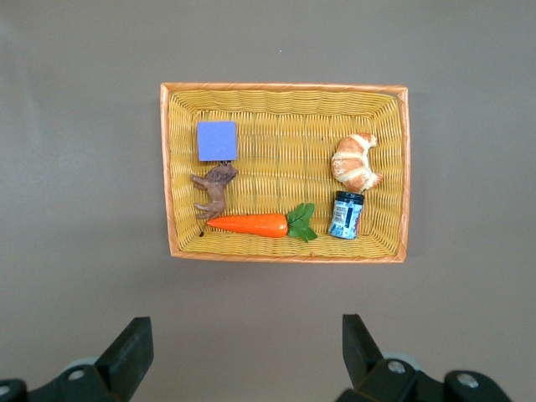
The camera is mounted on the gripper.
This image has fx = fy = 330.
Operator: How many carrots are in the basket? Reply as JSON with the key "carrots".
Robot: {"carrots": 1}
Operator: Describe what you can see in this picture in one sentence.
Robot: A yellow wicker basket on a grey surface holds a blue block, a brown animal figure, an orange carrot with green leaves, a croissant and a small blue container with a dark lid.
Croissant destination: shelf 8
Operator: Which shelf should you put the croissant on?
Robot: Shelf 8
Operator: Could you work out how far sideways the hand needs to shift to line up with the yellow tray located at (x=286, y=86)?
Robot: Right by 0.039 m
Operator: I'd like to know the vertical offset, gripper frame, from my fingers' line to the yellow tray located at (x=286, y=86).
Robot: Up by 0.198 m
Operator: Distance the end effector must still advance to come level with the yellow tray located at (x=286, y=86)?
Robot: Approximately 0.362 m
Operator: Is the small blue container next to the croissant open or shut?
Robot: Shut, with its lid on
